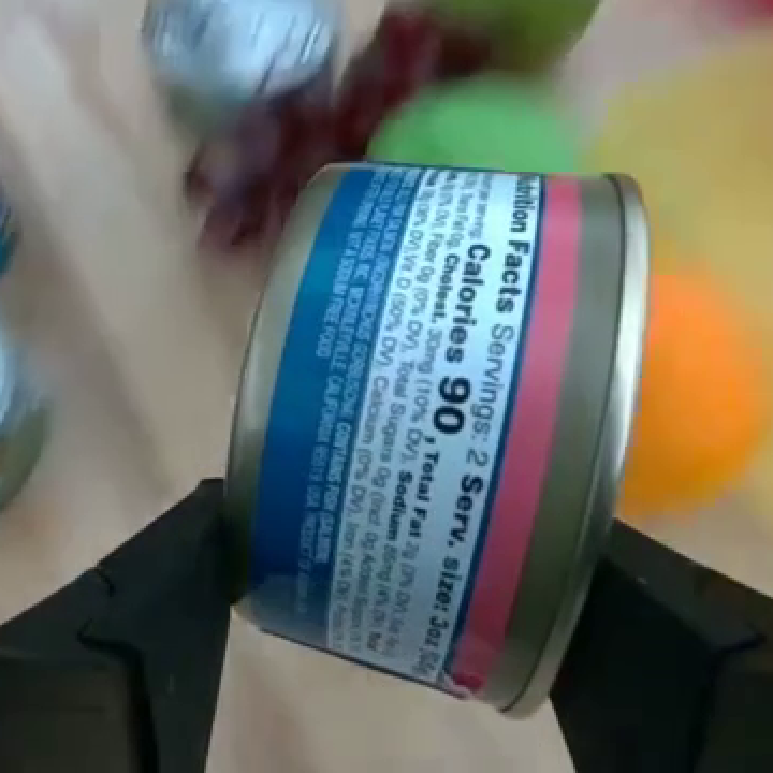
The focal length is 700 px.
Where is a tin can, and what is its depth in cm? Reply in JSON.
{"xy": [443, 355], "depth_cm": 7.6}
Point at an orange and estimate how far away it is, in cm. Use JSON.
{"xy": [701, 421], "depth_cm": 18.1}
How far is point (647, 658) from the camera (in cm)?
6.7
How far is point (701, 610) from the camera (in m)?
0.06
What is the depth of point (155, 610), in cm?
6.5
